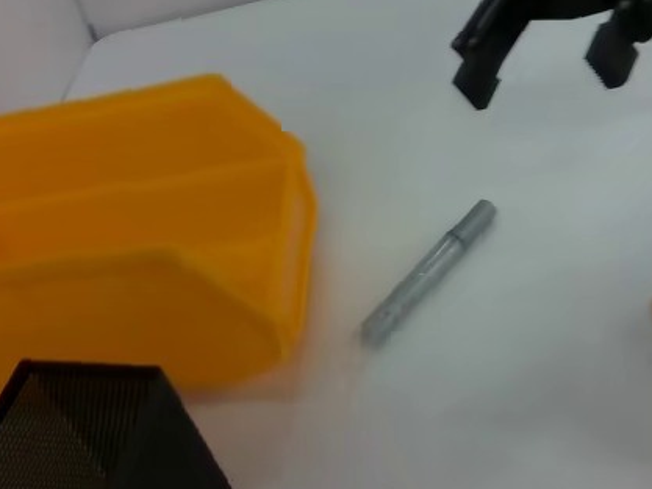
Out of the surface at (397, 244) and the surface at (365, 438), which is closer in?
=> The surface at (365, 438)
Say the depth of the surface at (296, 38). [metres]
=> 0.773 m
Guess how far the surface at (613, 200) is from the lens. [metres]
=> 0.544 m
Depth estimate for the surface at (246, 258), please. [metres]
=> 0.587 m
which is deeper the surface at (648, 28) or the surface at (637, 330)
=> The surface at (637, 330)
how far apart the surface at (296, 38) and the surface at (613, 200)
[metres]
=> 0.327 m
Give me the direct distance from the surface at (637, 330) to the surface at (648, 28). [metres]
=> 0.155 m
